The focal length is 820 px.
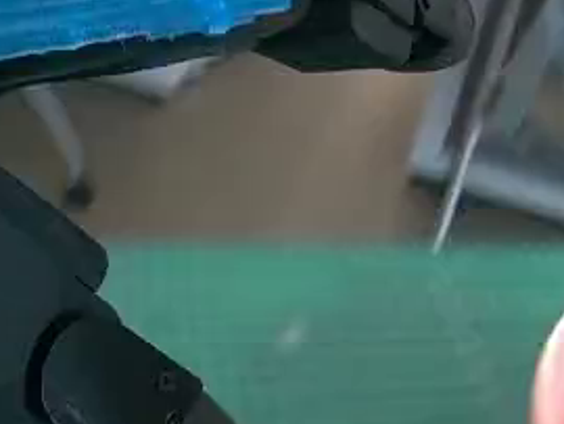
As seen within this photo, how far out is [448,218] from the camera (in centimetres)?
119.1

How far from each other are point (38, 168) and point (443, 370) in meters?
1.187

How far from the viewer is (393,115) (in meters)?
1.737

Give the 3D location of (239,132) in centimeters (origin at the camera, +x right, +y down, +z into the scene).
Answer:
(-8.3, -15.7, 160.2)

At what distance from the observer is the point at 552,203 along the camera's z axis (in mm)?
1414

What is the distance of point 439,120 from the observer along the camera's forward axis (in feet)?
4.676

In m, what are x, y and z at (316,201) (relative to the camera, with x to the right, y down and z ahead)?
(0.062, -0.021, 1.470)

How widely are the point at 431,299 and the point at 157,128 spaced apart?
3.971 ft

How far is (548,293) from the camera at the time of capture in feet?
1.460

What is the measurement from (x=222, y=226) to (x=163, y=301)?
98.8cm

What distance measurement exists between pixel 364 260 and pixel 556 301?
10.5 cm

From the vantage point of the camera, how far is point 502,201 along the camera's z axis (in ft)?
4.835

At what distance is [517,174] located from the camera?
1414 mm

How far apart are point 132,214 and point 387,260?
977 millimetres

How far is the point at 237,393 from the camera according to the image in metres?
0.359

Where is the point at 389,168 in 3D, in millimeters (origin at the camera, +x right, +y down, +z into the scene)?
(208, -87, 1584)

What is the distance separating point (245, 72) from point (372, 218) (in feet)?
1.719

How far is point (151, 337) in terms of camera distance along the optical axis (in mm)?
378
